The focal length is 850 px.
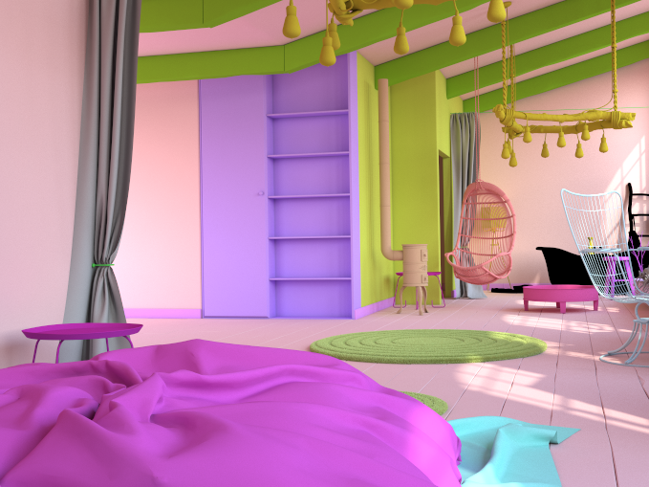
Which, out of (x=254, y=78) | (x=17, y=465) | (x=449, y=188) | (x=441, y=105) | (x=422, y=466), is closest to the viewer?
(x=17, y=465)

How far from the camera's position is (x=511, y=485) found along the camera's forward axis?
114 inches

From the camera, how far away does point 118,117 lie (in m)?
5.12

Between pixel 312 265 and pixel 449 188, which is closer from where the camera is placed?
pixel 312 265

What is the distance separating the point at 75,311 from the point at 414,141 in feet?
23.6

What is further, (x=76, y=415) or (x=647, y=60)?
(x=647, y=60)

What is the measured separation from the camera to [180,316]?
395 inches

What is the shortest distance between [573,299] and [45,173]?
262 inches

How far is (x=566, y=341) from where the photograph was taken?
23.4ft

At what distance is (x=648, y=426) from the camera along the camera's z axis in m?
3.90

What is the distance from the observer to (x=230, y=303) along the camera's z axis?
9.85 meters

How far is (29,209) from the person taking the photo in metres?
4.69

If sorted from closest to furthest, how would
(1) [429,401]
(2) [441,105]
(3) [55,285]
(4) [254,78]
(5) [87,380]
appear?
1. (5) [87,380]
2. (1) [429,401]
3. (3) [55,285]
4. (4) [254,78]
5. (2) [441,105]

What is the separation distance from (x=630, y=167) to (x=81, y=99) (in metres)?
10.7

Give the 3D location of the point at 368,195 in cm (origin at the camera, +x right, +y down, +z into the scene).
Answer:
(53, -58, 1020)

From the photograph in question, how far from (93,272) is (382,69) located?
6.23 meters

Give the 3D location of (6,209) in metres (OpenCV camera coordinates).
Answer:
(-1.68, -0.18, 4.50)

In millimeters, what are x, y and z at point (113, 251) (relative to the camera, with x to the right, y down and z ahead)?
(-1295, 46, 5233)

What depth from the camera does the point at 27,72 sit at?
4.69 metres

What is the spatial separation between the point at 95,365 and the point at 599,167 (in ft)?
40.1

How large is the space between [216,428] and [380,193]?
809cm

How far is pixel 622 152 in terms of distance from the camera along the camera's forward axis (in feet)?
45.2

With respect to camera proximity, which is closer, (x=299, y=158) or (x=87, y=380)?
(x=87, y=380)
